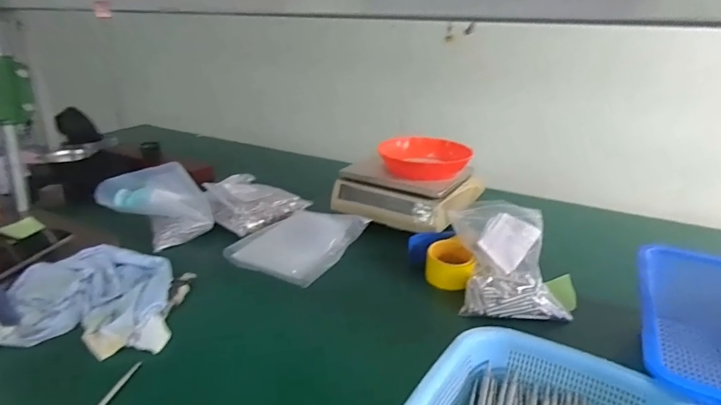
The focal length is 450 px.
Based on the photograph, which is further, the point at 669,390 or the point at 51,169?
the point at 51,169

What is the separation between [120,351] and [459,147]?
31.04 inches

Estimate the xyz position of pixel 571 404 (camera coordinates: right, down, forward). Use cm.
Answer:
(22.8, 21.8, 48.4)

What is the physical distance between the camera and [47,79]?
128.5cm

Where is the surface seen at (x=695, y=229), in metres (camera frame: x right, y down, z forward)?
(0.700, 0.056, 0.940)

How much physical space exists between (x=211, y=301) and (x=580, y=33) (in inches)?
52.83

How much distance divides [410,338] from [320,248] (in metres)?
0.295

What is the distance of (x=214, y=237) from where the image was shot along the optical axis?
3.020 feet

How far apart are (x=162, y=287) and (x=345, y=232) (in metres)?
0.363

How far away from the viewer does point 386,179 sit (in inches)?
37.46

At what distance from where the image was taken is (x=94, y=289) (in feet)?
2.218

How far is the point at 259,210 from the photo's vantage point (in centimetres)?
97.2

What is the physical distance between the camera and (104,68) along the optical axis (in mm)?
1427

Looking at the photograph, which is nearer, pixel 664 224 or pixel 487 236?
pixel 487 236

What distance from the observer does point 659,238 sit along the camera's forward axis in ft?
3.185

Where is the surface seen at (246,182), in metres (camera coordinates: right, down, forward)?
(-0.271, -0.047, 1.070)

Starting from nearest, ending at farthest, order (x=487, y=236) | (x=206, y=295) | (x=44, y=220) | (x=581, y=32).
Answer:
(x=206, y=295) < (x=487, y=236) < (x=44, y=220) < (x=581, y=32)

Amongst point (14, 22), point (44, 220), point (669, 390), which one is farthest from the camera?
point (14, 22)

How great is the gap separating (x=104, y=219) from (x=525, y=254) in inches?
35.30

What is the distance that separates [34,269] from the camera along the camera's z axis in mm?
720

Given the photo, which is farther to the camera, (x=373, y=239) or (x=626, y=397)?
(x=373, y=239)

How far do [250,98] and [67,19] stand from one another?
0.724m

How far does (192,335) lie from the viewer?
2.096ft
